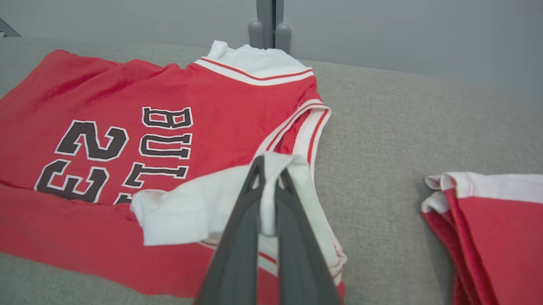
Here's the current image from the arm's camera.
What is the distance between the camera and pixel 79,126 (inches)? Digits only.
8.8
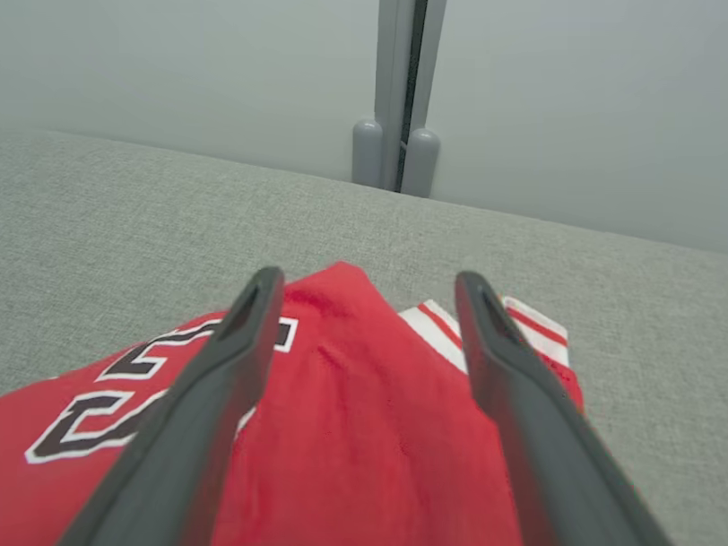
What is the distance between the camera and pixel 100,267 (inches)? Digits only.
9.0
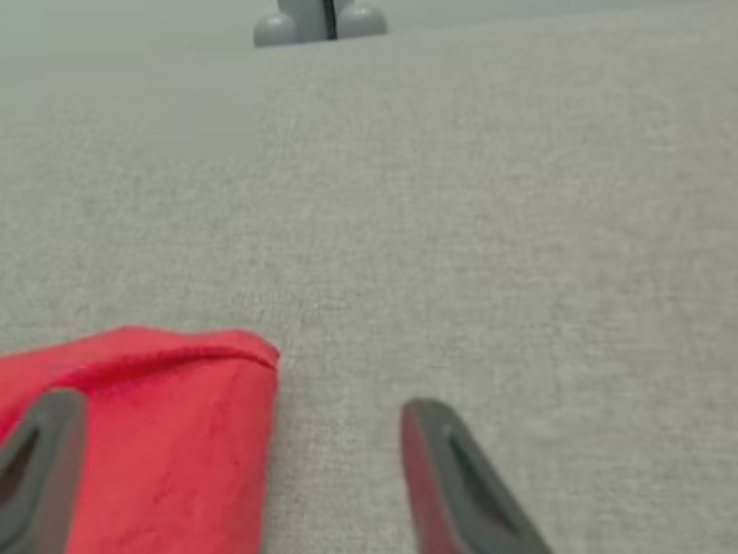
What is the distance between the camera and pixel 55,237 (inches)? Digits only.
11.9
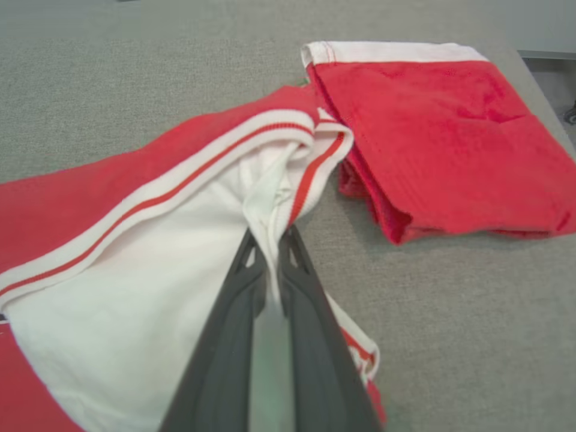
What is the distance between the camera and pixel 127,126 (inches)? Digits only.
8.3
